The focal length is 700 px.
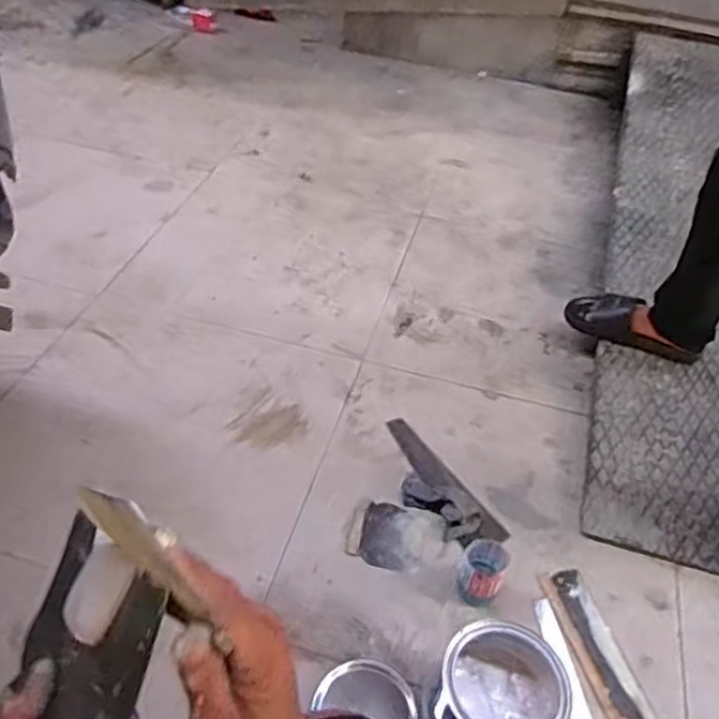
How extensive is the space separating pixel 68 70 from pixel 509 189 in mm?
1465

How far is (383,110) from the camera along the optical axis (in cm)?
225.1

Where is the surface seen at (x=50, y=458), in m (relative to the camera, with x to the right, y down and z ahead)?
(-0.504, 0.160, 1.141)

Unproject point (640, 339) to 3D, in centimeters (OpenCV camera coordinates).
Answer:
(54.0, -4.0, 136.3)

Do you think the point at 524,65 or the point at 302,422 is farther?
the point at 524,65

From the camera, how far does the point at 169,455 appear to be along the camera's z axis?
1161 mm

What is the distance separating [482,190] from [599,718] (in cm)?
130.1

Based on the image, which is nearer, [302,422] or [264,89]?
[302,422]

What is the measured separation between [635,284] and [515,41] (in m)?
1.182

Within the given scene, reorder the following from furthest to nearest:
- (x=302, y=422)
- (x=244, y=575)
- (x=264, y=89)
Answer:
(x=264, y=89)
(x=302, y=422)
(x=244, y=575)

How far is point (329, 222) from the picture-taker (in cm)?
172.1

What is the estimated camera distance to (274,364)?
1.343 meters

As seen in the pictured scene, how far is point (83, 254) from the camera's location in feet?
5.024

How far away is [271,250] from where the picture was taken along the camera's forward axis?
5.319 ft

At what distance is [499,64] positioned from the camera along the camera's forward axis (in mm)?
2353

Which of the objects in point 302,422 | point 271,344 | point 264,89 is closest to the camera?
point 302,422

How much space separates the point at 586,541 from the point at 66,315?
105.0 centimetres

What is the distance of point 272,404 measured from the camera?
1277 millimetres

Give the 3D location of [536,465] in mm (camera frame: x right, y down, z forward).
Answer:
(301, 181, 1210)

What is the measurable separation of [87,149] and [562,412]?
1.404 m

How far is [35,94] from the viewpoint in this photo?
206.1 centimetres

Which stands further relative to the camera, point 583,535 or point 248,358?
point 248,358

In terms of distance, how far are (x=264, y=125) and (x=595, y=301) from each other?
44.81 inches
